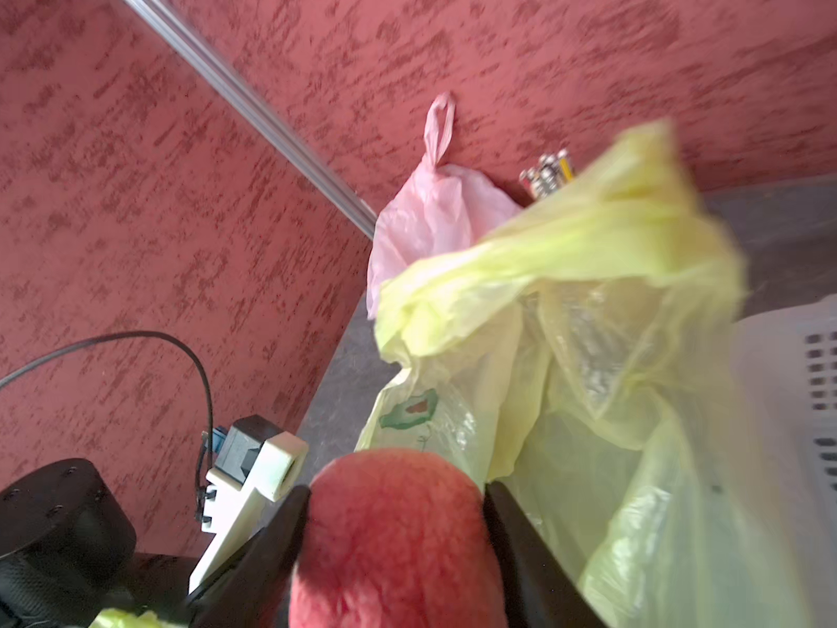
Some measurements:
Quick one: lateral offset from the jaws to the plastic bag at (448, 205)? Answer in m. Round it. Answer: Just about 0.08 meters right.
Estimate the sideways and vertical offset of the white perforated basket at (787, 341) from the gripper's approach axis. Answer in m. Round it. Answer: Shift 0.26 meters right and 0.03 meters down.
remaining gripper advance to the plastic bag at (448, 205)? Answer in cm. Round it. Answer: 43 centimeters from the fingertips.
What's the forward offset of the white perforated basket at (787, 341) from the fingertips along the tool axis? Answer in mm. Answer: Estimated 136 millimeters.
